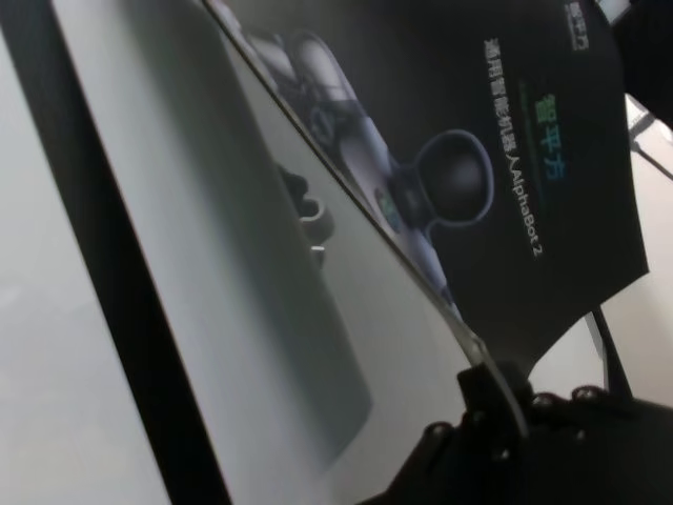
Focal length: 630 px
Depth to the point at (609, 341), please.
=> 1.242 m
